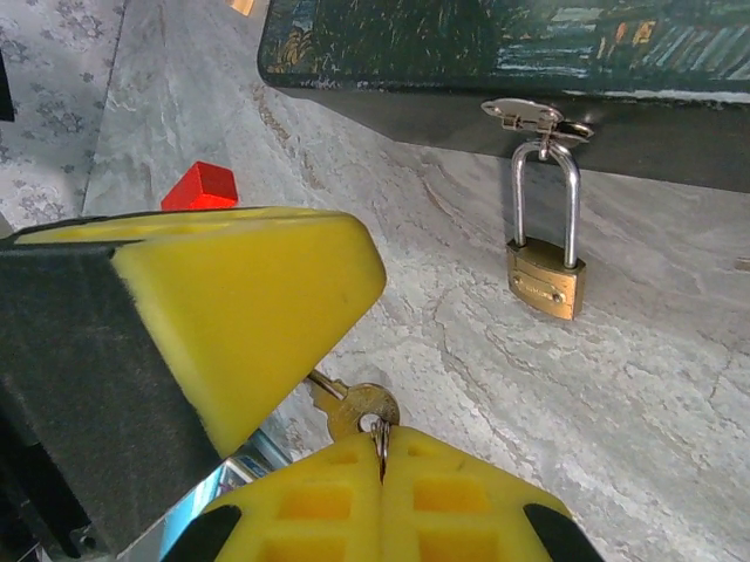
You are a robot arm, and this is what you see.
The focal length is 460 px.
Prompt: When swapping the key at [358, 410] and the brass padlock at [545, 280], which object travels toward the right of the frame: the brass padlock at [545, 280] or the key at [358, 410]?
Response: the key

Prompt: If the red block at [200, 186] and the brass padlock at [545, 280] were lined up directly in front of the lens without changing how far each is from it, which would stay fully visible, the brass padlock at [545, 280] or the red block at [200, 186]?
Response: the brass padlock

Prompt: Looking from the bottom of the picture upward, is the hasp at [533, 115] seen earlier than the key at [358, 410]?
Response: no

Prompt: Someone named the side of the key at [358, 410] that the brass padlock at [545, 280] is on and got it wrong. Which side did they name, left or right?
Response: left

Prompt: If you read the image row by row starting at the bottom edge, which of the hasp at [533, 115] or the key at [358, 410] comes up first?
Response: the key

Prompt: Suppose the hasp at [533, 115] got nudged directly away from the red block at [200, 186]. Would it move to the right or left in the image?
Response: right

